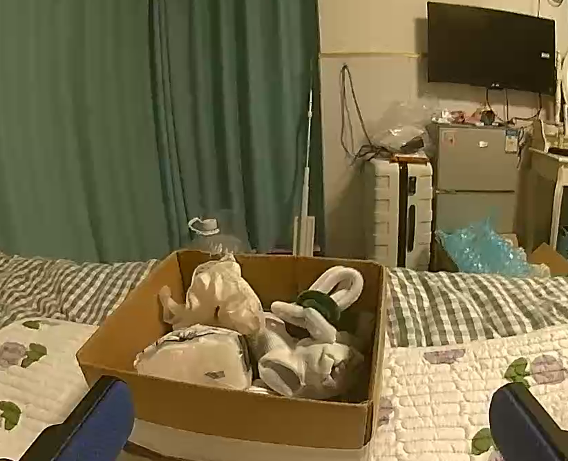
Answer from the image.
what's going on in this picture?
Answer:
an open cardboard box full of pale, soft-looking items sits on a bed with a floral quilt, with green curtains, a suitcase, a small fridge and a wall-mounted tv behind it.
How far away from the viewer does the small fridge seen at (475, 174) sit? (Unit: m) No need to be exact.
Answer:
The photo places the small fridge seen at (475, 174) at a depth of 1.8 m.
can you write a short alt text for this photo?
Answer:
a cardboard box of white and cream items on a bed in a lived-in room.
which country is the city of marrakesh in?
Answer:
morocco
